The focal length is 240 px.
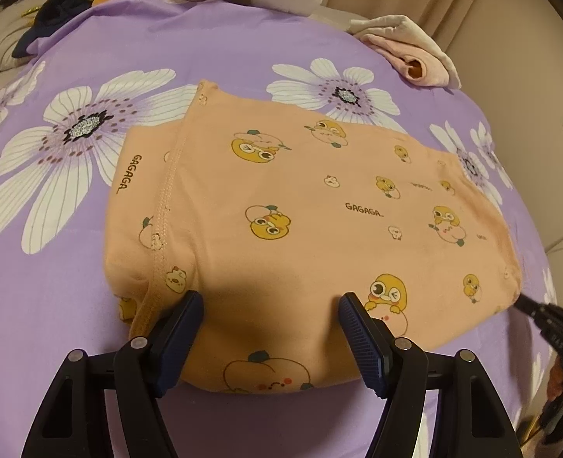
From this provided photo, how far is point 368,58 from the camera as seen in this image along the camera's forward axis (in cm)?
38.6

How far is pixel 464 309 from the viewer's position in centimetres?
14.2

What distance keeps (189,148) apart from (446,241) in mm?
219

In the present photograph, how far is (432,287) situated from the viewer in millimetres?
144

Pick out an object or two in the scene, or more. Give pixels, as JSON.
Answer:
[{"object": "purple flowered bedsheet", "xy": [60, 278]}]

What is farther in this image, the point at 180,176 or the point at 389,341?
the point at 180,176

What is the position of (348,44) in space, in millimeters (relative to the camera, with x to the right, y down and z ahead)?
(143, -383, 378)

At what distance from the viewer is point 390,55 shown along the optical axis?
0.395 metres

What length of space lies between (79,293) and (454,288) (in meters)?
0.252

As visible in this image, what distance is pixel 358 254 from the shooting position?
5.57 inches

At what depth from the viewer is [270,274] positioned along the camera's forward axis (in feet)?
0.388

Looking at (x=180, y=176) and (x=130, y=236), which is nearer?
(x=130, y=236)

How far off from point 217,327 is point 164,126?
15.5 cm

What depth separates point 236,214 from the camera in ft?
0.451

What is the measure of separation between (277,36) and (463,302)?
47.1 cm

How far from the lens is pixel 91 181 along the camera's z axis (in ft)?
0.424

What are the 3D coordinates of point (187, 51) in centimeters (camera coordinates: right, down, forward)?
(-13.5, -26.5, 26.5)

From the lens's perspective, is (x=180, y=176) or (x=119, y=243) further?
(x=180, y=176)
